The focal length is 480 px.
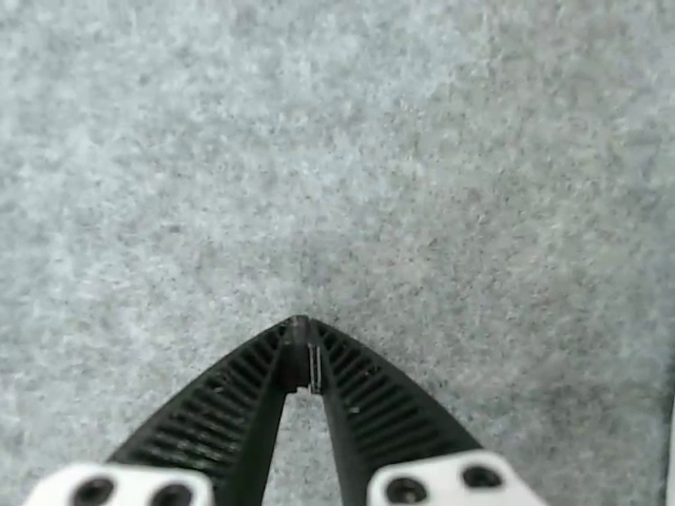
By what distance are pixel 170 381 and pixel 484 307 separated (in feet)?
0.284

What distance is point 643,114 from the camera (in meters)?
0.123

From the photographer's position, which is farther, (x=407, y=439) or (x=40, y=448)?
(x=40, y=448)

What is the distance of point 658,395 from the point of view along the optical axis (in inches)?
5.22

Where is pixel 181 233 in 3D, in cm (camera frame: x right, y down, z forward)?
(-3.7, -0.4, 12.4)

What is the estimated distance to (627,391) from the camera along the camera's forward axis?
13.2cm

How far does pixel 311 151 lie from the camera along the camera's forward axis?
0.400 feet

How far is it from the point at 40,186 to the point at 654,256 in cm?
16.0

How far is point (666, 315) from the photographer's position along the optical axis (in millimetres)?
130

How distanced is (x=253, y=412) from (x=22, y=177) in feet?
0.279

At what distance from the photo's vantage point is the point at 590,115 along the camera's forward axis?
122 mm

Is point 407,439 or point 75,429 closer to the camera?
point 407,439

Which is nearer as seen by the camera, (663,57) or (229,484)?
(229,484)

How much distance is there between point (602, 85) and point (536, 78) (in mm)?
17

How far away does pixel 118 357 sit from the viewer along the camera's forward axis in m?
0.128

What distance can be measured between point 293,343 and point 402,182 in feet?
0.160

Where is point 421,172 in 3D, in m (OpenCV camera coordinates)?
(0.024, -0.020, 0.123)

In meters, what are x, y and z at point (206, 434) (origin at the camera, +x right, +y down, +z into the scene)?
(-0.021, 0.033, 0.086)

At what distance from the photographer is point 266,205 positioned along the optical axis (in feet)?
0.405

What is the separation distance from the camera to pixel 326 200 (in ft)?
0.406

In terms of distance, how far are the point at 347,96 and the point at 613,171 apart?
0.233 feet
